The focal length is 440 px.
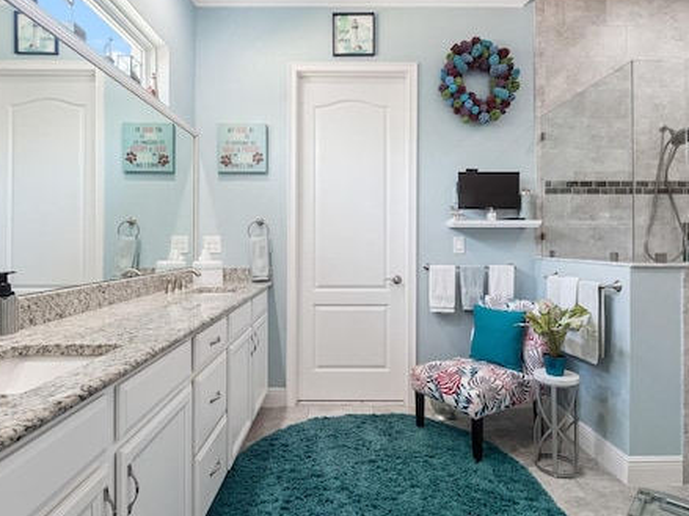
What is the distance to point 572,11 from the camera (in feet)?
9.97

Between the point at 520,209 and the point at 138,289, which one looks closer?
the point at 138,289

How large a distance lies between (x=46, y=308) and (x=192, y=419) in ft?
2.18

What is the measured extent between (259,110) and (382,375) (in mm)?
2082

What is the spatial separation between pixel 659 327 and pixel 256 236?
241 cm

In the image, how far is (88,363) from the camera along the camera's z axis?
1.18 m

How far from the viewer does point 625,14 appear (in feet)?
9.97

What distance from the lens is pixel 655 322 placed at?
82.3 inches

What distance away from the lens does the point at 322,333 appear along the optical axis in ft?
10.6

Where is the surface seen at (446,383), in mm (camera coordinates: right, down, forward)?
(551, 671, 2404)

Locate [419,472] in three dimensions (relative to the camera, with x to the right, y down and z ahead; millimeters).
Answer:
(371, 1047, 2207)

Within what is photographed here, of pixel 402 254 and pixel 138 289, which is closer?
pixel 138 289

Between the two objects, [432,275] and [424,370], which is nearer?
[424,370]

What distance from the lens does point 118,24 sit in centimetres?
213

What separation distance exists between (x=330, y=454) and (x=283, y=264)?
1.30 metres

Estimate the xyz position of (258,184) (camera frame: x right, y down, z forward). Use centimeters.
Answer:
(-61, -53, 314)

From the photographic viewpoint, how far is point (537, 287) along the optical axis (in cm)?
307

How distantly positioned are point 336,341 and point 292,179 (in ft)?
3.92

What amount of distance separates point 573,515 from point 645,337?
34.1 inches

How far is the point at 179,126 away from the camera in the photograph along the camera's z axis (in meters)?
2.77

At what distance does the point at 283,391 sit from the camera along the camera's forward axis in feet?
10.4
